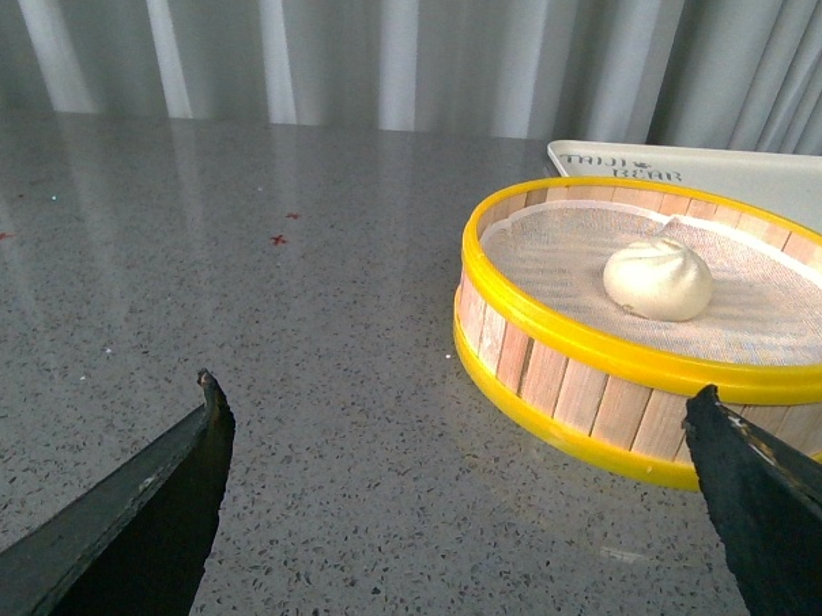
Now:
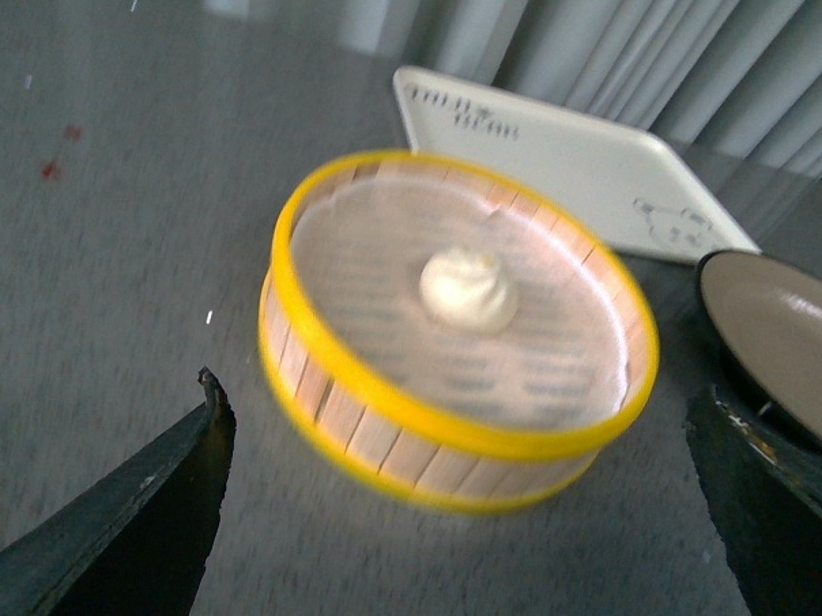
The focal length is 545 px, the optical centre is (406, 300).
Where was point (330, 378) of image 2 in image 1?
[529, 340]
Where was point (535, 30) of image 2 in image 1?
[683, 84]
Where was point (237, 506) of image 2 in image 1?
[453, 468]
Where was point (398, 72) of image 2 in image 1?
[550, 145]
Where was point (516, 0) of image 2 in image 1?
[657, 60]
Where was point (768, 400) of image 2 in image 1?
out of view
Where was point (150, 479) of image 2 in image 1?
on the gripper
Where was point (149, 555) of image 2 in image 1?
on the gripper
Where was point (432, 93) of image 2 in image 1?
[585, 157]
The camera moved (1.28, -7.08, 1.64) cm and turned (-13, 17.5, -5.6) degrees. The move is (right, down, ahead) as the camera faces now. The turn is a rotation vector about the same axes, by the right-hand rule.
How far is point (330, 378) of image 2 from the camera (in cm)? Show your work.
Match in image 1: (529, 340)
Lens distortion: small
With the camera's turn undone = (529, 340) rotated by (13, -17.5, 5.6) degrees = (362, 219)
Shift in y = 219 − 378 = -159 px
Pixels from centre = 219 − 300 = -81 px
Depth = (focal length × move down − pixels from centre × move ahead) ÷ shift = (545 × (-7.08) − (-81) × 1.64) ÷ (-159) = (-3858.6 − (-132.84)) ÷ (-159) = -3725.76 ÷ (-159) = 23.4 cm
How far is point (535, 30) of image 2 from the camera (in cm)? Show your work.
Match in image 1: (683, 84)
Lens distortion: small
With the camera's turn undone = (683, 84) rotated by (13, -17.5, 5.6) degrees = (540, -20)
Shift in y = -20 − 30 = -50 px
Pixels from centre = -20 − 300 = -320 px
Depth = (focal length × move down − pixels from centre × move ahead) ÷ shift = (545 × (-7.08) − (-320) × 1.64) ÷ (-50) = (-3858.6 − (-524.8)) ÷ (-50) = -3333.8 ÷ (-50) = 66.7 cm
